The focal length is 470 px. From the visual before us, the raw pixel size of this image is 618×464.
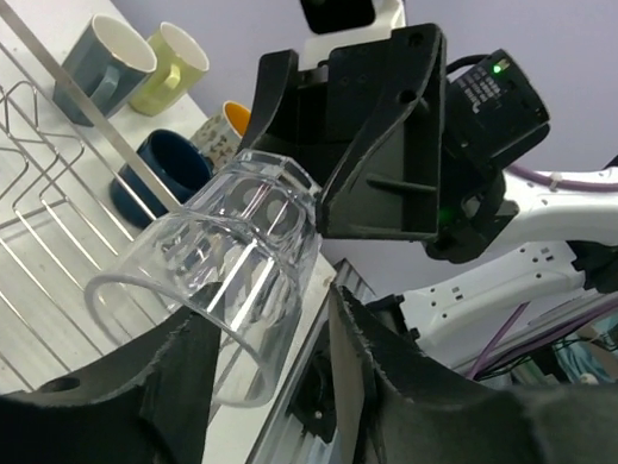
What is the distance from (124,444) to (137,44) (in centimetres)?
56.7

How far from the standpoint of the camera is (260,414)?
1.670 feet

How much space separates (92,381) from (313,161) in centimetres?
16.0

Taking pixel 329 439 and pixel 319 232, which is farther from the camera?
pixel 329 439

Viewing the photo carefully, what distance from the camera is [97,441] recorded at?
2.37 inches

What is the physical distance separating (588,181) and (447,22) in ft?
1.293

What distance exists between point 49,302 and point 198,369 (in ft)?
1.137

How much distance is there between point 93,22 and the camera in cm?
48.9

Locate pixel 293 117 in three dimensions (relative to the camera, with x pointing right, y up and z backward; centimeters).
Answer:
(-0.8, 5.8, -23.5)

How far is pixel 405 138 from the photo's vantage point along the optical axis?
215 mm

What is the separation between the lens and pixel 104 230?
48.7 centimetres

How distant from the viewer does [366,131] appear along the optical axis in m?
0.192

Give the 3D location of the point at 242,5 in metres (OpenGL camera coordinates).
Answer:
(-0.114, 0.387, -0.789)

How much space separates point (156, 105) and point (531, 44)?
1.809 ft

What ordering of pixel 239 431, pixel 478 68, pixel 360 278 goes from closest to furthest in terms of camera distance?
pixel 478 68
pixel 239 431
pixel 360 278

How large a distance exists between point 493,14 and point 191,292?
2.387 feet

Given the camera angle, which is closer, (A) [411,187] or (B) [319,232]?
(B) [319,232]

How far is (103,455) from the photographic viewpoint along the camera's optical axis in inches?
2.44

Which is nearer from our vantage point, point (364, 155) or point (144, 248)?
point (144, 248)

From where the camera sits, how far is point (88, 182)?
20.00 inches

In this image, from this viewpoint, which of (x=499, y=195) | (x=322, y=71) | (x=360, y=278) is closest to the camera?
(x=322, y=71)

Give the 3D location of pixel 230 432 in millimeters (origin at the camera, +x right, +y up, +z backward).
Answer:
(-80, -203, -465)

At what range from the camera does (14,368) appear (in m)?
0.344
